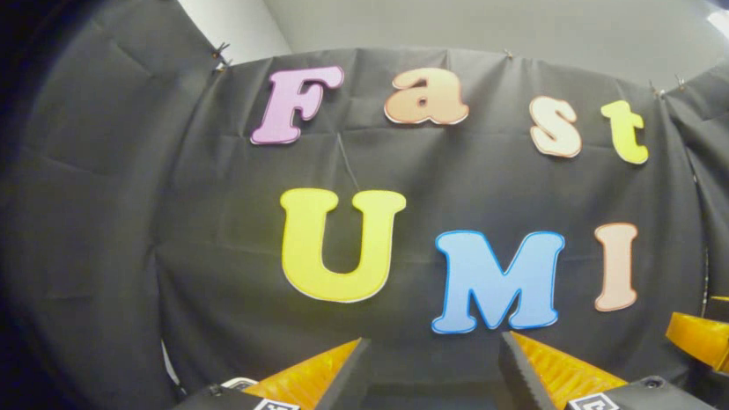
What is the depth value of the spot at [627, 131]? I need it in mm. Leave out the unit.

622

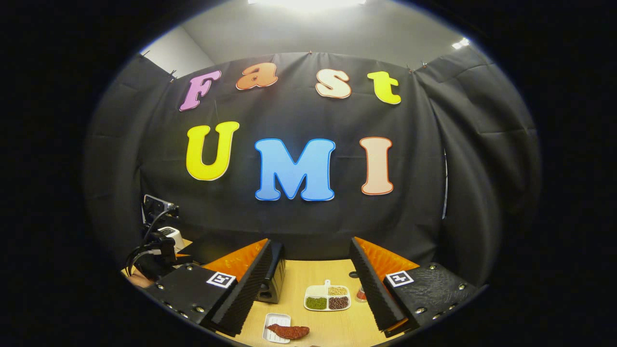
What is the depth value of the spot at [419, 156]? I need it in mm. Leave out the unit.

605

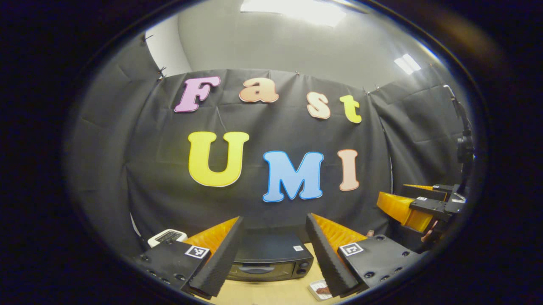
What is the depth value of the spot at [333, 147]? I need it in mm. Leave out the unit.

780

